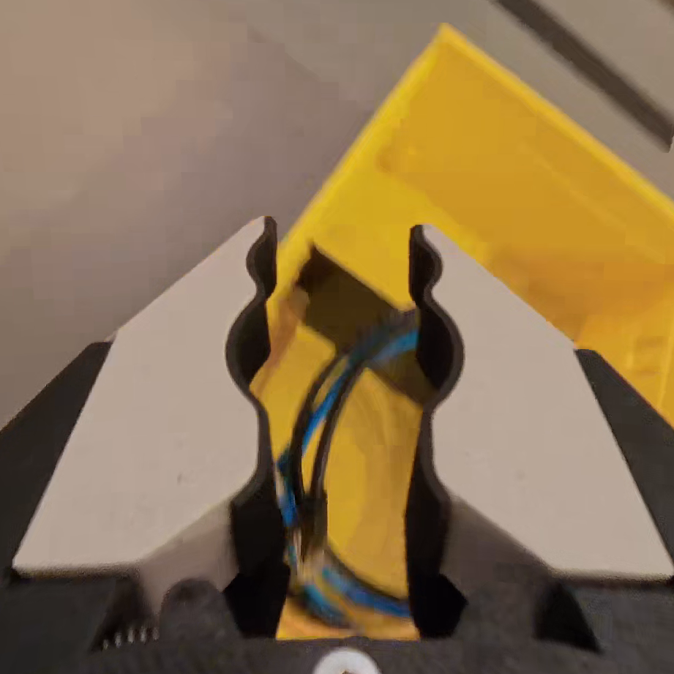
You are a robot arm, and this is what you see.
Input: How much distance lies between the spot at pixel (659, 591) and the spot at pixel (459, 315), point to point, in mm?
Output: 49
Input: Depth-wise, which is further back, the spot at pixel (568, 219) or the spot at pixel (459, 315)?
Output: spot at pixel (568, 219)
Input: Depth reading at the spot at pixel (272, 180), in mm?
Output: 357
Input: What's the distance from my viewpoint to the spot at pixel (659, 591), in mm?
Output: 64
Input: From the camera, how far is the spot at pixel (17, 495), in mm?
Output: 72
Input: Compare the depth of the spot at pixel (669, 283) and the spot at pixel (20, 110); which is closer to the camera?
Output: spot at pixel (20, 110)
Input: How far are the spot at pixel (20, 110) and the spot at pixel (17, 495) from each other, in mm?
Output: 308
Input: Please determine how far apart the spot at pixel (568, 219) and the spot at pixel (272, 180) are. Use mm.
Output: 185
